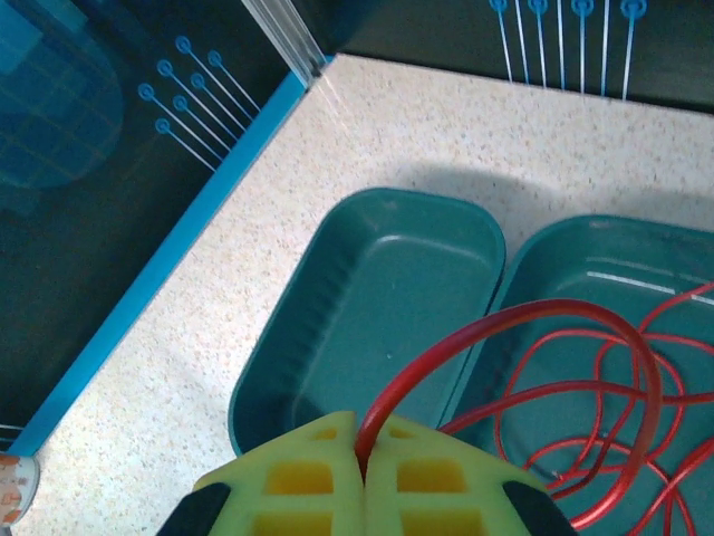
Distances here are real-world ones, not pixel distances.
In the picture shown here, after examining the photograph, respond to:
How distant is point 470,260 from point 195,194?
16.41 inches

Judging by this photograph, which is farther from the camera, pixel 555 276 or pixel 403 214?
pixel 403 214

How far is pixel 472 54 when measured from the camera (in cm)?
44.9

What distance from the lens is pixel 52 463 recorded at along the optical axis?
1.645ft

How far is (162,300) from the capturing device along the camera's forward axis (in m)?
0.538

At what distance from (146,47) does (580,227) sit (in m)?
0.500

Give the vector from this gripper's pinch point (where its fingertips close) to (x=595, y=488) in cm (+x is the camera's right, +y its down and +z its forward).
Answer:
(14.7, 10.1, 17.9)

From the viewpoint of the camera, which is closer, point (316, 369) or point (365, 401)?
point (365, 401)

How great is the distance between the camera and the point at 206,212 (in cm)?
58.9

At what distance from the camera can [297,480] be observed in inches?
2.84

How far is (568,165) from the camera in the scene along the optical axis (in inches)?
14.78

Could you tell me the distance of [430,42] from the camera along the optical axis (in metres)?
0.473

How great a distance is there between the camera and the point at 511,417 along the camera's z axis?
30.9 cm

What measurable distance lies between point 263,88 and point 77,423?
49.8 centimetres

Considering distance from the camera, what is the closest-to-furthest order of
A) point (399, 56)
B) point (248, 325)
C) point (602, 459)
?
point (602, 459) < point (248, 325) < point (399, 56)

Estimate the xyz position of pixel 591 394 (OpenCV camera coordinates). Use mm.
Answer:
(158, 83, 294)

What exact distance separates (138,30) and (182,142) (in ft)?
0.436

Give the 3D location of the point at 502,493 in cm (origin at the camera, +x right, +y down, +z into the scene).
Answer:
(2.0, 3.1, 6.0)

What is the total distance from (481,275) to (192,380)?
316 millimetres

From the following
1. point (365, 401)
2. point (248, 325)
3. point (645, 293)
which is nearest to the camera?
point (645, 293)

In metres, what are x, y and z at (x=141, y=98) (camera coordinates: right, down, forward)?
(-0.259, -0.206, 0.515)

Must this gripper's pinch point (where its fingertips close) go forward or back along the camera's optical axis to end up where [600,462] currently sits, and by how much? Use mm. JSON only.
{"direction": "forward", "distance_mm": 178}

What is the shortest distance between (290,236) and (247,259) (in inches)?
2.36

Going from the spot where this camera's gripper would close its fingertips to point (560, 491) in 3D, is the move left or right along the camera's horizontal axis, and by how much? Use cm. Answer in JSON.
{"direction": "right", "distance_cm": 12.7}

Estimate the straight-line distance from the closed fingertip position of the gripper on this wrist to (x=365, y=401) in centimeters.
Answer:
27.9

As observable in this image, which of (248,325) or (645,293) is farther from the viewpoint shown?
(248,325)

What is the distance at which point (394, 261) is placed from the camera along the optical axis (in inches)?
15.98
